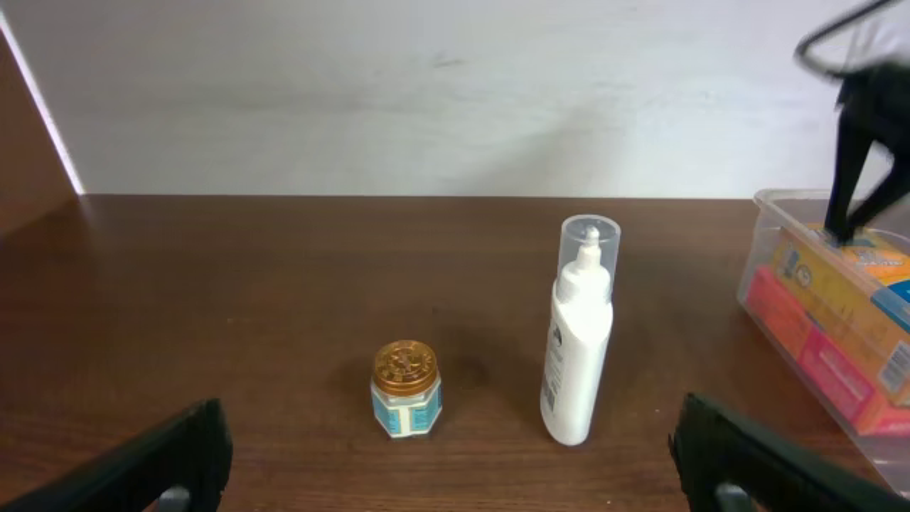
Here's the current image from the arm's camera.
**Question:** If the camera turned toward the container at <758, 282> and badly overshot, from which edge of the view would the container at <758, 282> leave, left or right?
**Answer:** left

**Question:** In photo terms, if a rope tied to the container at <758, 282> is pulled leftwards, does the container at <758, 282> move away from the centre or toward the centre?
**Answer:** toward the centre

